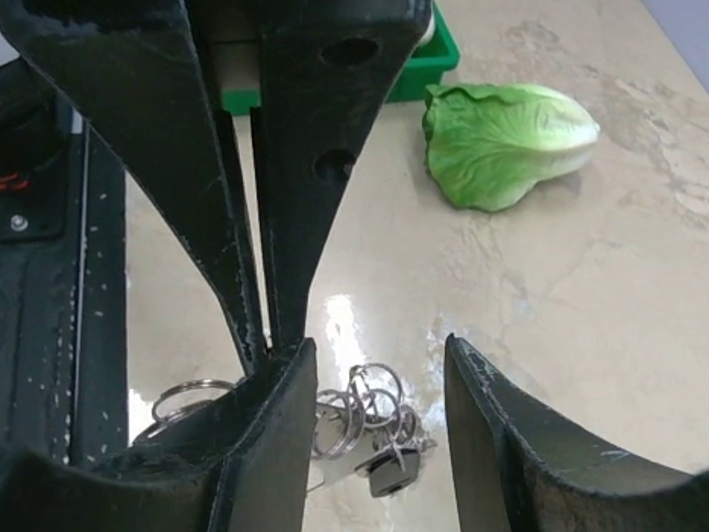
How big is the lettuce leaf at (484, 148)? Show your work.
True size ≈ 16.8 cm
Endpoints: (425, 148), (592, 148)
Size in pixels = 592 − 425 = 167 px
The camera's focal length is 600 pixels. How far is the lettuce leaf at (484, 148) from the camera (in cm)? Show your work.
Depth = focal length × true size ÷ size in pixels = 600 × 16.8 ÷ 167 = 60.4 cm
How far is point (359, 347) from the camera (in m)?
0.51
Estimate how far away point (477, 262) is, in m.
0.57
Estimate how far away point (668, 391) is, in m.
0.53
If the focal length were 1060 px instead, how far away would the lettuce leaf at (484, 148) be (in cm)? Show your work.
Depth = focal length × true size ÷ size in pixels = 1060 × 16.8 ÷ 167 = 106.6 cm
